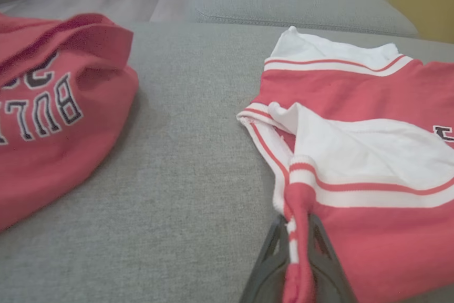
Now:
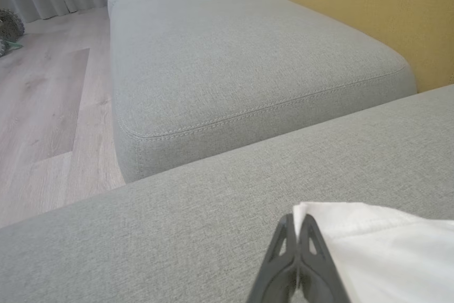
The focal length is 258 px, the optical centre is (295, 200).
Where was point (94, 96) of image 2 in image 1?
[160, 20]
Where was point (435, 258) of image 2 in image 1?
[354, 51]
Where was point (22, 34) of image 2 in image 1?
out of view
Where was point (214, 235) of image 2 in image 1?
[243, 33]
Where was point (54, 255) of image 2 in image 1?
[152, 22]
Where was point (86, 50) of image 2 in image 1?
out of view
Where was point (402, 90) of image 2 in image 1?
hidden
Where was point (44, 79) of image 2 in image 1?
out of view
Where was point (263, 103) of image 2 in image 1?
[296, 19]
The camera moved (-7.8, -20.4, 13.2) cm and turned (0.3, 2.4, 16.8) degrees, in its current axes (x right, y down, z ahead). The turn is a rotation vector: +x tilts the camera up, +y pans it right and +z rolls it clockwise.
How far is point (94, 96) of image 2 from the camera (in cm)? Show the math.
Match in image 1: (160, 20)
Lens distortion: too large to triangulate
Estimated depth ≈ 113.7 cm
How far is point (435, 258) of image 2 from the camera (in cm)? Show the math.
Match in image 1: (354, 51)
Lens distortion: small
Without the rotation = (354, 51) rotated by (-0.3, -2.4, -16.8) degrees = (298, 44)
Shift in y = 44 − 258 = -214 px
Pixels from centre = 44 − 200 = -156 px
Depth = (focal length × move down − pixels from centre × move ahead) / shift = (258 × (-20.4) − (-156) × 13.2) / (-214) = (-5263.2 − (-2059.2)) / (-214) = -3204 / (-214) = 15.0 cm
